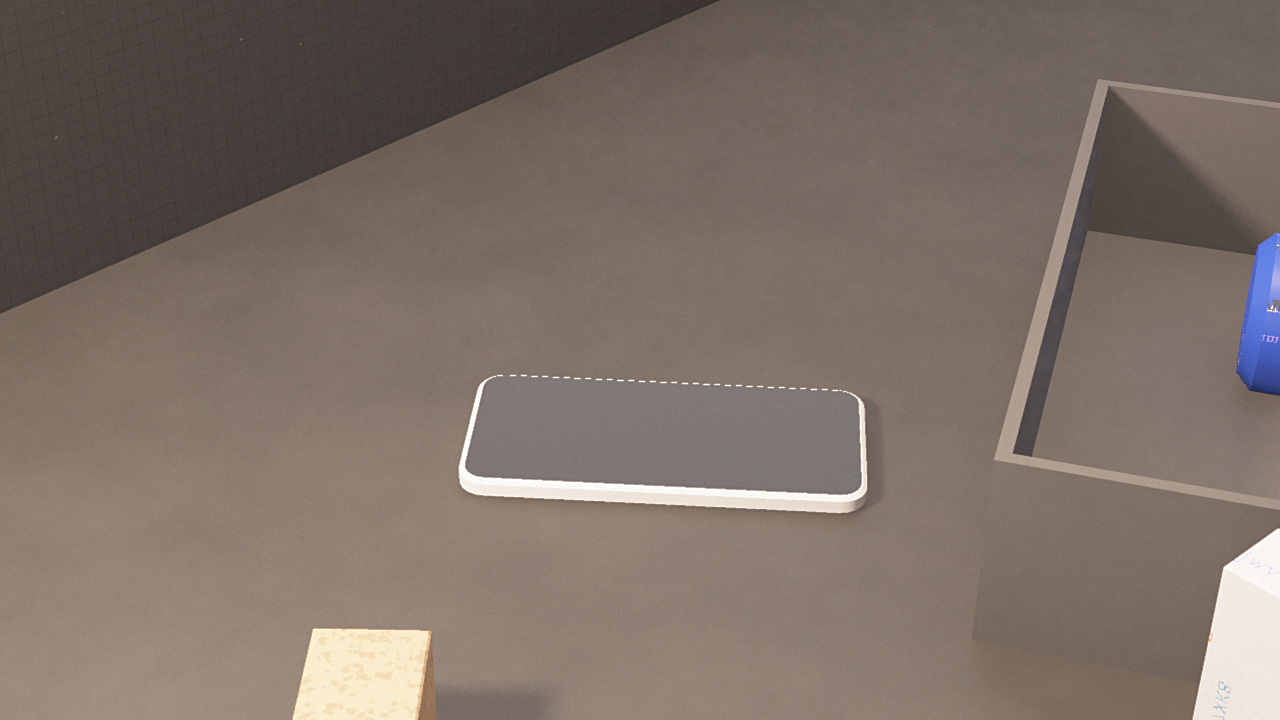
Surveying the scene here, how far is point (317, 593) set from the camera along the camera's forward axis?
73.0 cm

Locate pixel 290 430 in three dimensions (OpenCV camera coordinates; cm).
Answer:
(-13.6, 2.7, 81.3)

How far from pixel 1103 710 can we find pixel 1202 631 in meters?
0.04

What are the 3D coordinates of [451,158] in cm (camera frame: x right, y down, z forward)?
(-9.1, -9.7, 100.8)

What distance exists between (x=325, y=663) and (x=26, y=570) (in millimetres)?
163

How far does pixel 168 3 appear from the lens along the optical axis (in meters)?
1.04

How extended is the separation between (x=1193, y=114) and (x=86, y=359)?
0.48m

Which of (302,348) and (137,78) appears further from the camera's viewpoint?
(137,78)

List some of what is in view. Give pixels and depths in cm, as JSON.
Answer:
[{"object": "phone", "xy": [666, 444], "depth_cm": 79.4}]

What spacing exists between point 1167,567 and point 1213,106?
296mm

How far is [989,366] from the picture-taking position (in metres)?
0.86

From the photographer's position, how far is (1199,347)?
34.08 inches

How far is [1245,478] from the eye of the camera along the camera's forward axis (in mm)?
788

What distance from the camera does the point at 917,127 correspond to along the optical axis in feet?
3.42

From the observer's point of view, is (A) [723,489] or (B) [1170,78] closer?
(A) [723,489]

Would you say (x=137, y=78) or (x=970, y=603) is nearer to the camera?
(x=970, y=603)

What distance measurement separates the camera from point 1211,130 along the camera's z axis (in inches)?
35.68

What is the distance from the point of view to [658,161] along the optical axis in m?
1.01
